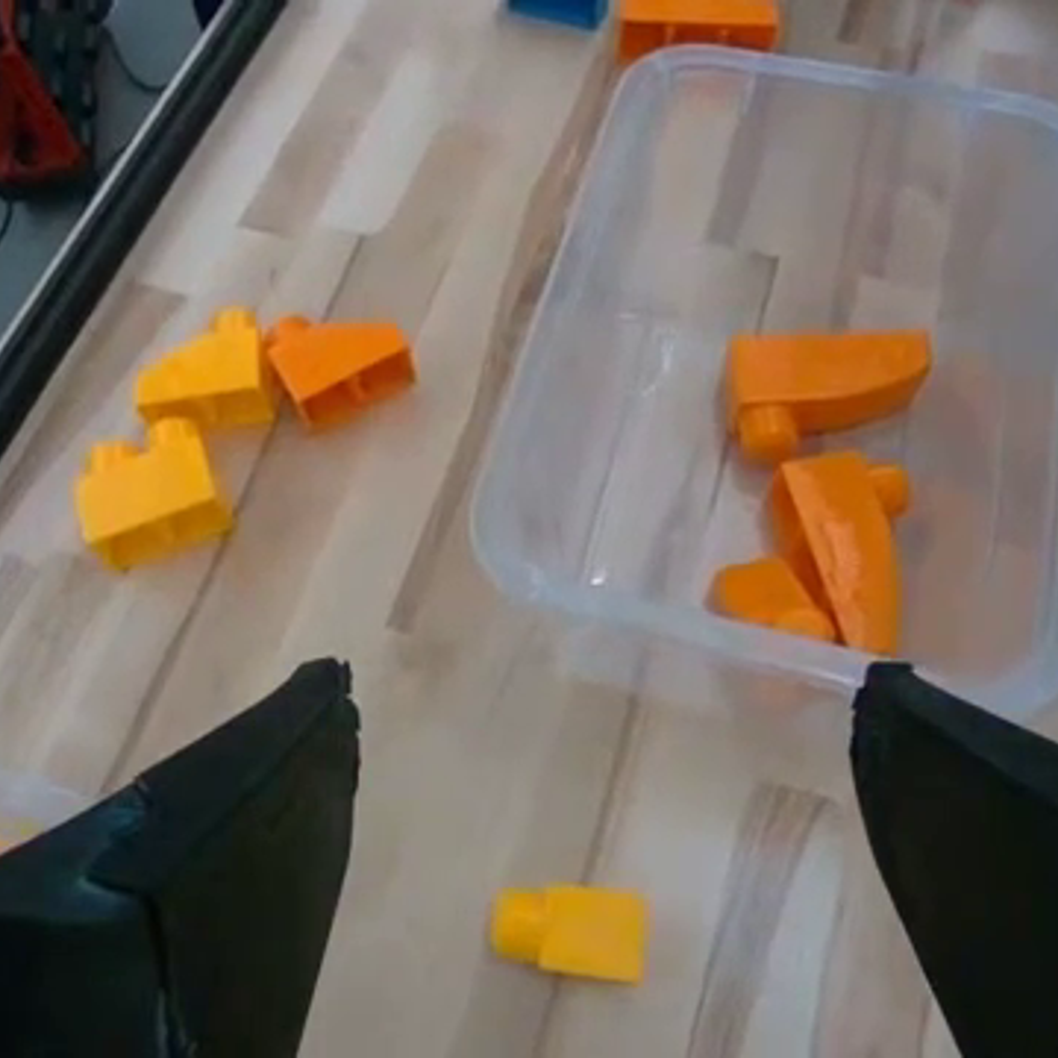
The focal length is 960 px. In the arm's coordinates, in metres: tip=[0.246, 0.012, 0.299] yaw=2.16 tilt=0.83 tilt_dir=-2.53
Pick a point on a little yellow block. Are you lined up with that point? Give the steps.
Little yellow block: pixel (568, 933)
Where the gripper would land, going straight down: (574, 929)
Gap right in the picture ≈ -0.002 m
Gap up in the picture ≈ -0.001 m
Picture right, in the arm's axes = (cos(yaw), sin(yaw)) = (cos(2.16), sin(2.16)) = (-0.556, 0.831)
Picture up, in the arm's axes = (-sin(yaw), cos(yaw)) = (-0.831, -0.556)
Move = gap right · picture right + gap up · picture up = -0.002 · (-0.556, 0.831) + (-0.001) · (-0.831, -0.556) = (0.002, -0.001) m
Goal = tip + move = (0.246, 0.012) + (0.002, -0.001) = (0.248, 0.011) m
Distance to move = √(0.002² + (-0.001)²) = 0.002 m
Lined up (within 0.02 m)? 0.002 < 0.02, so yes
